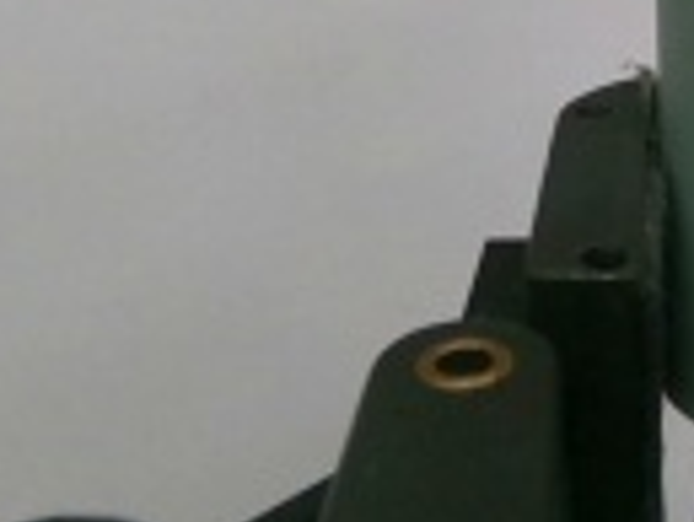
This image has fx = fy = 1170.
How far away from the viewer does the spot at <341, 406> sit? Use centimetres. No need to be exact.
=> About 25 cm from the camera.
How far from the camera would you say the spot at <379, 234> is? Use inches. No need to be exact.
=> Roughly 11 in.
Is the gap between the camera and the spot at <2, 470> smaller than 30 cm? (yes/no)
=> yes
